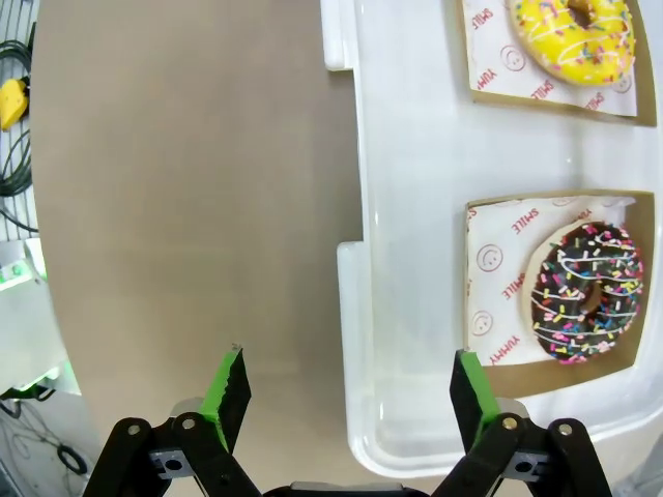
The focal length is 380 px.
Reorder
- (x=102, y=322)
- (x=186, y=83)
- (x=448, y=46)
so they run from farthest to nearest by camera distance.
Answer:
(x=102, y=322), (x=186, y=83), (x=448, y=46)

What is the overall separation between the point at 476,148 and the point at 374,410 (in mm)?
184

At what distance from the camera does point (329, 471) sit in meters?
0.284

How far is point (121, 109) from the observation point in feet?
0.735

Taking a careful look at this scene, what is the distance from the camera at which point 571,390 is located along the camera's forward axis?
0.812 feet

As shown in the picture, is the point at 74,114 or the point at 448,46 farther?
the point at 74,114

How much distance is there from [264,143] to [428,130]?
10.1cm

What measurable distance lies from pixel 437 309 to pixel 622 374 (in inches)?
7.48

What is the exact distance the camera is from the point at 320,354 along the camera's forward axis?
25.7 centimetres

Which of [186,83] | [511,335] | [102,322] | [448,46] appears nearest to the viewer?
[448,46]

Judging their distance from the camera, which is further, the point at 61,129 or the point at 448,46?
the point at 61,129

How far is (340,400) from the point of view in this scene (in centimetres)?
26.5

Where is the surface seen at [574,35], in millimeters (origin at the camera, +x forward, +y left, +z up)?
(163, -144, 132)

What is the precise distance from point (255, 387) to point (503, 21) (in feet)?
1.017

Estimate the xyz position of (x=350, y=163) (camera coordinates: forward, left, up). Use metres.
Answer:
(0.226, -0.011, 0.057)

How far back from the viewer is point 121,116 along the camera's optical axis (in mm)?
226

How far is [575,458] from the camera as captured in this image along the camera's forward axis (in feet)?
0.242

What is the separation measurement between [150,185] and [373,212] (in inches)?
5.99

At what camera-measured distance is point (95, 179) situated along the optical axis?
0.779 feet

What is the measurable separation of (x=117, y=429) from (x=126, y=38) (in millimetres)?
256

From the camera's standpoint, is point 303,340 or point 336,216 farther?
point 303,340

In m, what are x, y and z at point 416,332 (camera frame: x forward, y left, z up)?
(0.243, -0.056, -0.051)

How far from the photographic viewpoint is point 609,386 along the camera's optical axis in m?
0.245
